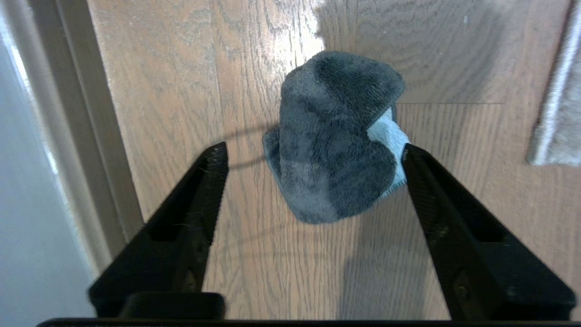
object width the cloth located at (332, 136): 0.128 m
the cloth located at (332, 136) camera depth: 0.243 m
